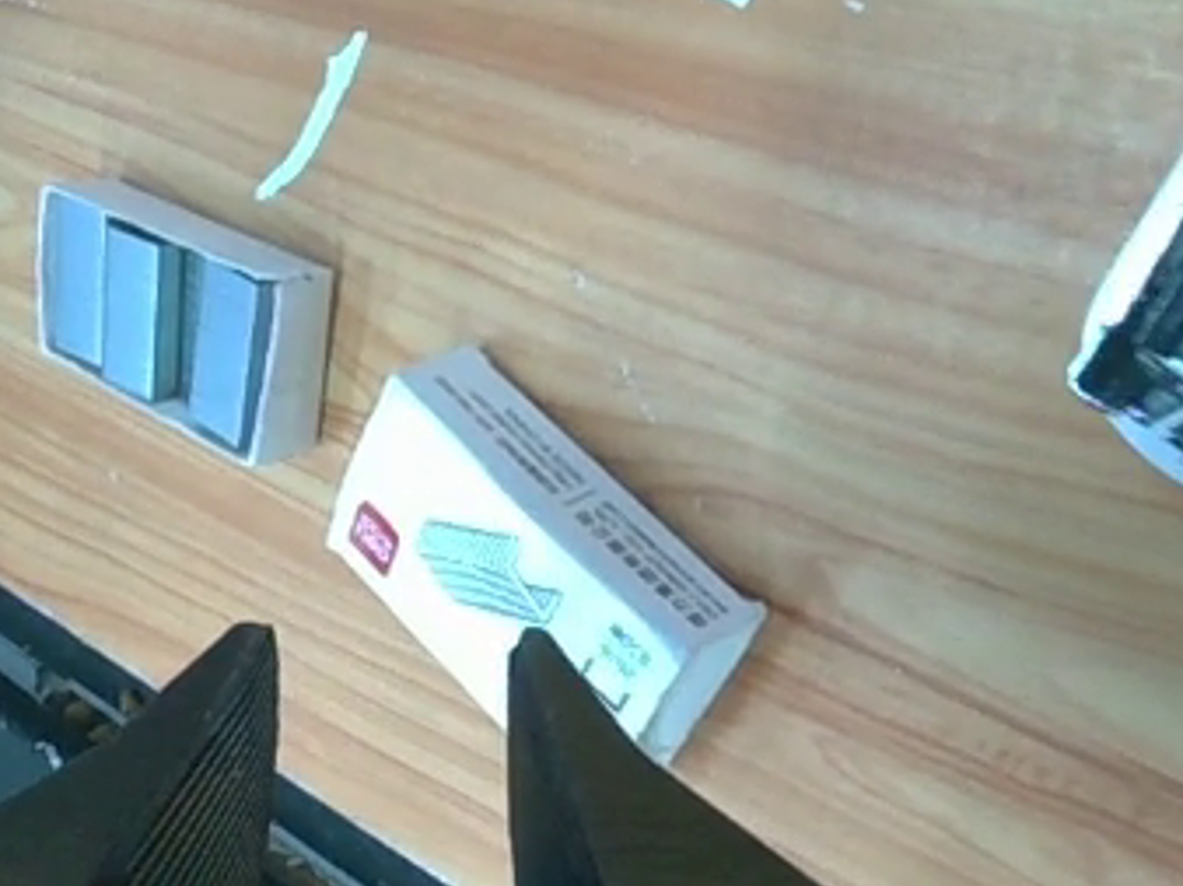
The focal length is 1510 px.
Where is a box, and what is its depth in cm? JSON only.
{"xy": [488, 527], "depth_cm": 18.6}
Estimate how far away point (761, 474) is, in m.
0.18
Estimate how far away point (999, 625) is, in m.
0.16
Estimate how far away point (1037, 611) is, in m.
0.16
